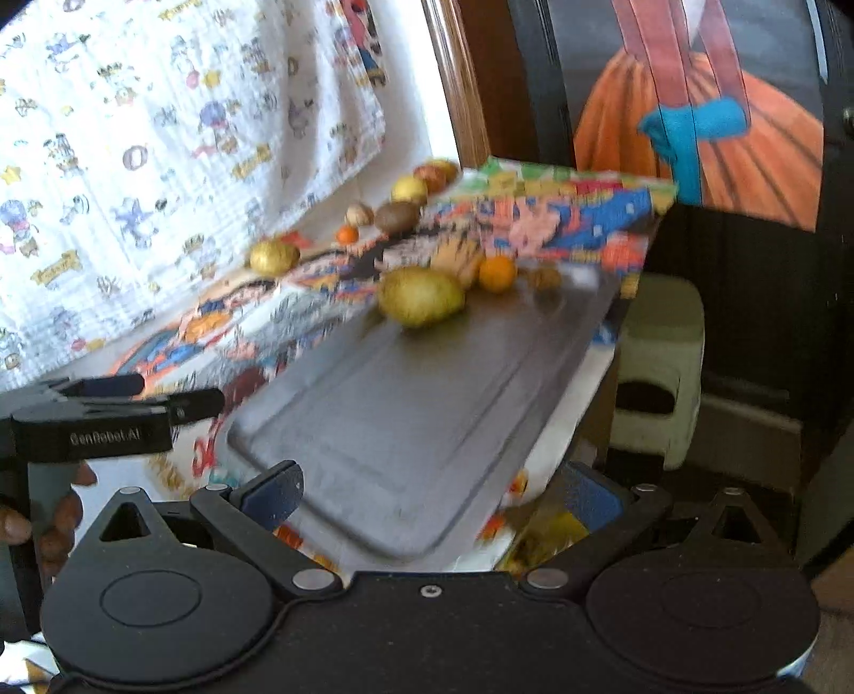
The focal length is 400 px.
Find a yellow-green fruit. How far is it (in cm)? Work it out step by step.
Position in the image: (419, 297)
Opposite edges: (376, 297), (465, 297)
Apparent size = 465 - 376 = 89 px
Actual size: about 7.3 cm
Depth = focal length * actual size / apparent size = 400 * 7.3 / 89 = 32.8 cm
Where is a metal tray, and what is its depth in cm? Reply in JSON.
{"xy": [417, 427], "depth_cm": 23.7}
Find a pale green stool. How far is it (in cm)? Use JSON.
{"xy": [662, 369], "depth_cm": 68.9}
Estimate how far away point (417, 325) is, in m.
0.320
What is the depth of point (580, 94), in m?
0.676
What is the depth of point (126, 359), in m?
0.409
